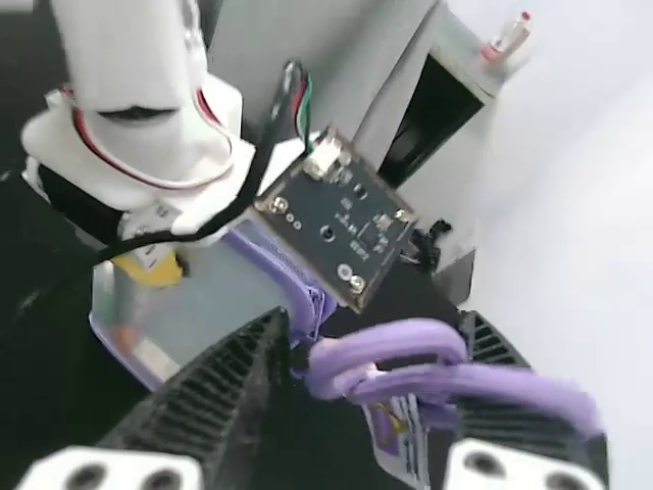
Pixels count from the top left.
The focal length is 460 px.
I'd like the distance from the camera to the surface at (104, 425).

30.4 cm

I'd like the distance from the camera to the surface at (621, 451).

62.2 cm

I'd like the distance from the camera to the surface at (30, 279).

33.3 cm

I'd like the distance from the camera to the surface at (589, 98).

155.8 cm

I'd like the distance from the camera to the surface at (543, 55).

162.2 cm

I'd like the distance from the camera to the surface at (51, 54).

47.8 cm

